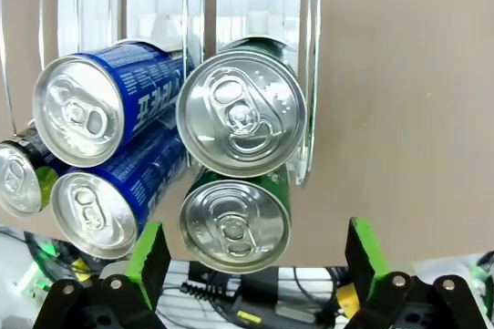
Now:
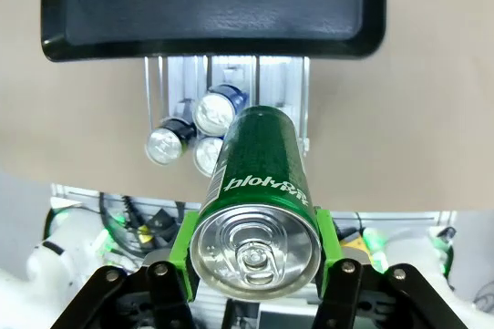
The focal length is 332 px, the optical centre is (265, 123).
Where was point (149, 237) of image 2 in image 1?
[88, 274]
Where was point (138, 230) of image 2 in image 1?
[72, 266]
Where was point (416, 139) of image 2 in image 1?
[490, 144]
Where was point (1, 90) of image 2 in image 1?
out of view
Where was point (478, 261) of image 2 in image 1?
hidden
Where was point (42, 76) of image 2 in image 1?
out of view
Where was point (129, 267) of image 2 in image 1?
hidden
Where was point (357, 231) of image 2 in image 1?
hidden
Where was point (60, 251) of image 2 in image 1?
out of view
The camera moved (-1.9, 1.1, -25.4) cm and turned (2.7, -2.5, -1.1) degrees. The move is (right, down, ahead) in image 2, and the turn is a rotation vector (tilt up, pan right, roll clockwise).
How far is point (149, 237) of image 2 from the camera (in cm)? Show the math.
Match in image 1: (88, 274)
Lens distortion: too large to triangulate
Estimated depth ≈ 74.4 cm
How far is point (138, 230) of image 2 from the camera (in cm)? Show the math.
Match in image 1: (72, 266)
Lens distortion: too large to triangulate
Estimated depth ≈ 74.4 cm
